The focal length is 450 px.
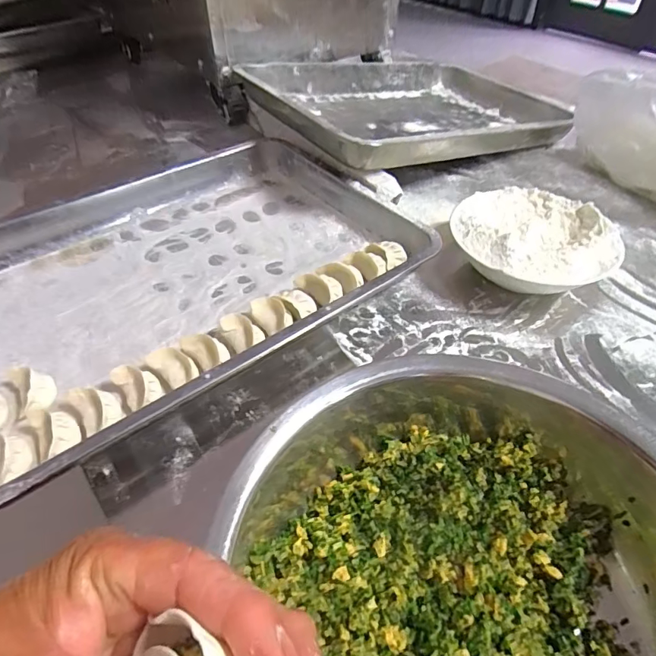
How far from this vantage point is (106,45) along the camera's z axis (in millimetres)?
934

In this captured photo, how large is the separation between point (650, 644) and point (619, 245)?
1.127 feet

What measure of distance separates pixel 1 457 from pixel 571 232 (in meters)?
0.571

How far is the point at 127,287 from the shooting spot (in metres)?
0.487

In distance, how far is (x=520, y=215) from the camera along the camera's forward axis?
1.680ft

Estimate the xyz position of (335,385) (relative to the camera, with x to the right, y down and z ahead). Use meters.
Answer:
(0.005, 0.038, 0.301)

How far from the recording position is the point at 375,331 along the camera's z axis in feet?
1.457

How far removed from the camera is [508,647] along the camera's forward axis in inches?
9.91

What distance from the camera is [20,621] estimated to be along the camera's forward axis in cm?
12.5

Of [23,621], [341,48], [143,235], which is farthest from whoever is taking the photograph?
[341,48]

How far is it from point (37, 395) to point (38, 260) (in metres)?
0.220

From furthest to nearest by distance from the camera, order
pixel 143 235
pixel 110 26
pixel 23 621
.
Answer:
pixel 110 26, pixel 143 235, pixel 23 621

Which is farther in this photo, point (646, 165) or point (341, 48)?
point (341, 48)

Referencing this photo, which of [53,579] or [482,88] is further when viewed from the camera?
[482,88]

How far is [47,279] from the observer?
0.495 metres

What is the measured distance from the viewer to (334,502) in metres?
0.300

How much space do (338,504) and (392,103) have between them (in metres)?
0.700

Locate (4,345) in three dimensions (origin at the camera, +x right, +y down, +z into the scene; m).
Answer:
(-0.307, 0.016, 0.429)

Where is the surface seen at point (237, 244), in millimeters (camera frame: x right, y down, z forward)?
(-108, -100, 538)

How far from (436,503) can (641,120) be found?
51.9 cm

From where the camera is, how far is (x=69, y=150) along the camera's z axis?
0.721 metres

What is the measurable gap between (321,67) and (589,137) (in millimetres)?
414

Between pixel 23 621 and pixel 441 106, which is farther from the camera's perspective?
pixel 441 106
